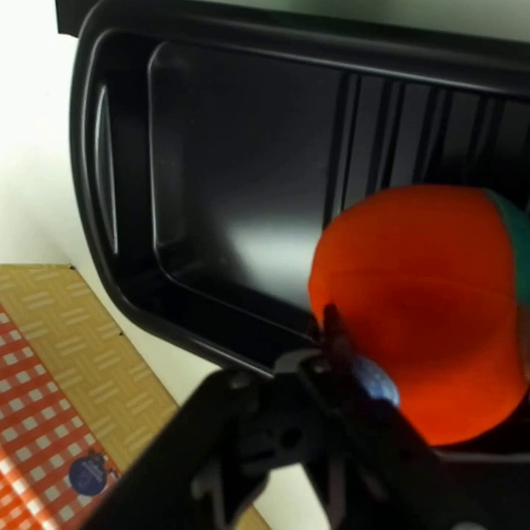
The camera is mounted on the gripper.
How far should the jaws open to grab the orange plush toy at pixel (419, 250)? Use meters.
0.071 meters.

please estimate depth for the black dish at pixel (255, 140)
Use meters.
0.233 meters.

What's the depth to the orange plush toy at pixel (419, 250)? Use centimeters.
14.5 centimeters.

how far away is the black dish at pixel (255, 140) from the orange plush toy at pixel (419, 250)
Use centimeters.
11.6 centimeters.

